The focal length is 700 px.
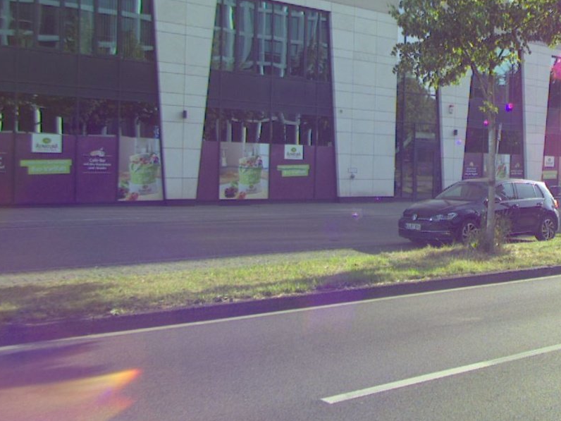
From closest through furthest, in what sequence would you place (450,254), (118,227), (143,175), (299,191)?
(450,254), (118,227), (143,175), (299,191)

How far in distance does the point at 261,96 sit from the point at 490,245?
1392 centimetres

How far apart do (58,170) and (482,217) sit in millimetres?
13516

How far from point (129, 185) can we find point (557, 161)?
21.2 m

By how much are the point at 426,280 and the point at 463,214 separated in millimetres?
5277

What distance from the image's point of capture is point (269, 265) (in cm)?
1060

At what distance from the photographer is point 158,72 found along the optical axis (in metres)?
22.4

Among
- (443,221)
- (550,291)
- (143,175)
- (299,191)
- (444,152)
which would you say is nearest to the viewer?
(550,291)

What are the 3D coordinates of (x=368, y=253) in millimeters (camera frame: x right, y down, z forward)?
(1635, 756, 12783)

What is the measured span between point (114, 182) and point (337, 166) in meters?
8.10

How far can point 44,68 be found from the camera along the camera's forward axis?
20899mm

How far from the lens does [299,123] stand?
2527cm

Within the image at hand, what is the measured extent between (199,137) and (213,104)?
1.25 meters

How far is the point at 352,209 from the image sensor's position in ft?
76.5

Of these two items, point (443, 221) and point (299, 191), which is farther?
point (299, 191)

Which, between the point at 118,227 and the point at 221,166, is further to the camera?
the point at 221,166

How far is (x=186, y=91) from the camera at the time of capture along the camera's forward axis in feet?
75.0

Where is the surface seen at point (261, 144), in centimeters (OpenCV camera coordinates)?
(-61, -221, 2451)

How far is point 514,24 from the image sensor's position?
11.4m

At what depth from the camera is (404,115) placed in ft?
90.9

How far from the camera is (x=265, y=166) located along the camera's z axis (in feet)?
80.9

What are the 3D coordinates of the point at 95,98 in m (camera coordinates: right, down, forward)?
(-5.29, -3.19, 21.53)
